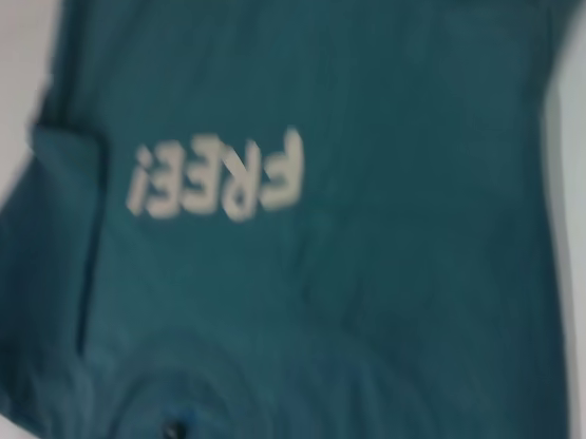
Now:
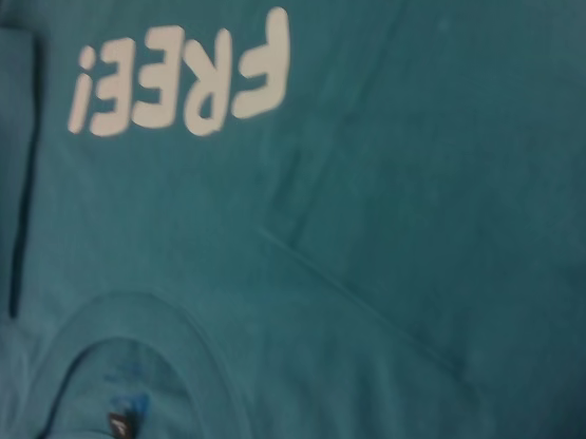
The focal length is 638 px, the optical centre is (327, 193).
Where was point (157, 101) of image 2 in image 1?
[202, 194]
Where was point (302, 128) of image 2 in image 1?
[310, 218]
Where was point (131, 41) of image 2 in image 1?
[180, 147]
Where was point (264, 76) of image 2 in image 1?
[284, 180]
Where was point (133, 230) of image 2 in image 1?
[182, 287]
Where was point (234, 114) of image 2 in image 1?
[263, 207]
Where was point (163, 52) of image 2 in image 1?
[205, 158]
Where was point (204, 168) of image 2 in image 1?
[238, 243]
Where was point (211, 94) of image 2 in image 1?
[244, 190]
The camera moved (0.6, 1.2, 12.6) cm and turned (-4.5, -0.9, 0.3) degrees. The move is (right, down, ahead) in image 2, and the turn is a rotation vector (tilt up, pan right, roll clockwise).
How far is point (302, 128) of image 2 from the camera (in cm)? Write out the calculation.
Same point in image 1: (310, 218)
Lens distortion: small
Corrected for the turn = (310, 218) rotated by (4.5, 0.9, -0.3) degrees = (320, 168)
Parallax in y = 168 − 128 = 40 px
Pixels from centre = 168 − 193 = -25 px
Depth = (focal length × move down − pixels from centre × move ahead) / parallax = (638 × 1.2 − (-25) × 12.6) / 40 = (765.6 − (-315)) / 40 = 1080.6 / 40 = 27.0 cm
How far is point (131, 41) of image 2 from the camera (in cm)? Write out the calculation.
Same point in image 1: (180, 147)
Lens distortion: small
Corrected for the turn = (180, 147) rotated by (4.5, 0.9, -0.3) degrees = (189, 97)
Parallax in x = 189 − 131 = 58 px
Pixels from centre = 189 − 327 = -138 px
Depth = (focal length × move right − pixels from centre × move ahead) / parallax = (638 × 0.6 − (-138) × 12.6) / 58 = (382.8 − (-1738.8)) / 58 = 2121.6 / 58 = 36.6 cm
